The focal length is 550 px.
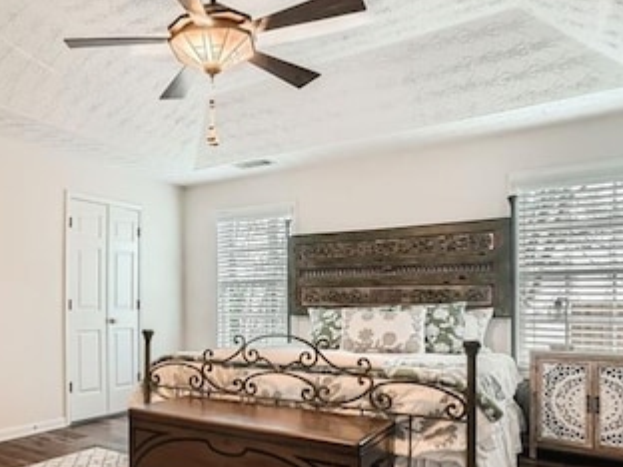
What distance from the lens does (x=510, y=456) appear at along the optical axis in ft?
11.7

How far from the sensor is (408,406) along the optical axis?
2.92m

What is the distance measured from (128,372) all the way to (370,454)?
3.82m

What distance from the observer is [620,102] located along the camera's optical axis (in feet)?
15.5

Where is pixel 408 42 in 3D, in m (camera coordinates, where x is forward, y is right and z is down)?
(4.39, 0.61, -1.32)

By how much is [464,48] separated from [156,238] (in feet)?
11.8

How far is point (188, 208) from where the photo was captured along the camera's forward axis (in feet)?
22.0

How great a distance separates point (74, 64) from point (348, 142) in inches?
96.7

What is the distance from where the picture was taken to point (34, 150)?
4740 millimetres

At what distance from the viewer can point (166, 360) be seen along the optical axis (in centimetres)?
351

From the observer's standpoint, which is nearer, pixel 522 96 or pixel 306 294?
pixel 522 96

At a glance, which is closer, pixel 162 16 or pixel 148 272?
pixel 162 16

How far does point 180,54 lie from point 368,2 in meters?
1.46

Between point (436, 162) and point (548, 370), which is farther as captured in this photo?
point (436, 162)

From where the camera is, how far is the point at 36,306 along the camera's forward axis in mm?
4619

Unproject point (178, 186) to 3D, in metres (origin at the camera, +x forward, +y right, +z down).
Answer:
(6.67, -1.66, -0.57)

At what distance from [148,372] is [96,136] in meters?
2.37

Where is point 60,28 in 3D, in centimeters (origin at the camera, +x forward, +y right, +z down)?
(354, -166, -135)

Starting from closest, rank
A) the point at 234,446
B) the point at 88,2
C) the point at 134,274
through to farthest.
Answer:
the point at 234,446
the point at 88,2
the point at 134,274

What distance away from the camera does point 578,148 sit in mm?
5078

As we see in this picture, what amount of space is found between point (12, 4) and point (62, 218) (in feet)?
7.20

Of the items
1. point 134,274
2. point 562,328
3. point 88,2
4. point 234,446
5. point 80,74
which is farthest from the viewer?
point 134,274

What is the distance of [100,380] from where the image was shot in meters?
5.23
